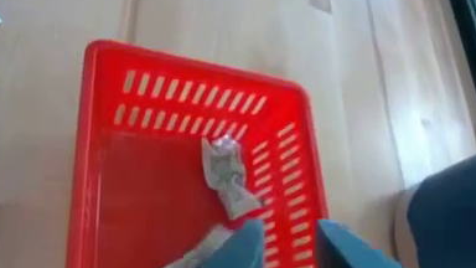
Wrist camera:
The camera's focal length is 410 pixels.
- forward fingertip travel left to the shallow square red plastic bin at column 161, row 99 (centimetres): 11
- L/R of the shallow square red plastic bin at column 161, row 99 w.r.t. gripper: left
